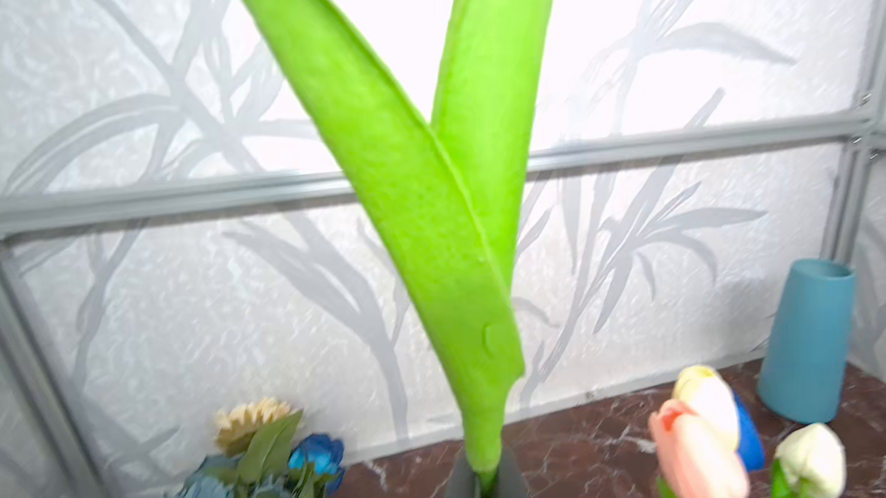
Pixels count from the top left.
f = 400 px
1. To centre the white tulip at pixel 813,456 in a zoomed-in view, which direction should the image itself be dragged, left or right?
Left.
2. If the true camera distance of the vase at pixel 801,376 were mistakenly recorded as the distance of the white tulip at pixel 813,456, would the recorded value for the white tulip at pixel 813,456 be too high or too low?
Too high.
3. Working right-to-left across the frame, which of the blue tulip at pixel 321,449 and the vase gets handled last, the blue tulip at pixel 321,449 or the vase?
The blue tulip.
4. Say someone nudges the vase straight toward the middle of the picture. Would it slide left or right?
Left.
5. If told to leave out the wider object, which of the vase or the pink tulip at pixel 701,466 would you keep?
The pink tulip.
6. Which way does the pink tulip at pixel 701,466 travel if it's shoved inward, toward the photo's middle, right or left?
Left.
